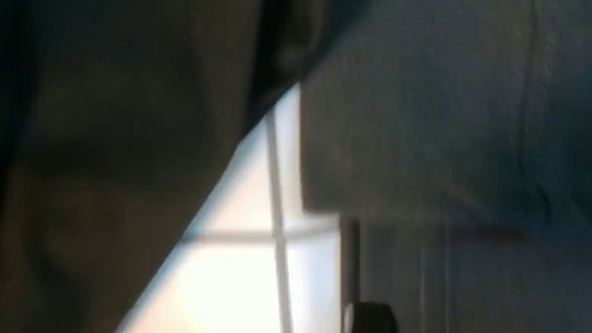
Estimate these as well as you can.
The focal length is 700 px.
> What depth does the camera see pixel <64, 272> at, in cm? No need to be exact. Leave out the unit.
15
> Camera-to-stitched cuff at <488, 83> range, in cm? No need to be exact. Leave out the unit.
15
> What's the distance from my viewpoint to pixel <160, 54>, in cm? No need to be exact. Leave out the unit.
15
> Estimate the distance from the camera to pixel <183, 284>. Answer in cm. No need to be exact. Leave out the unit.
16
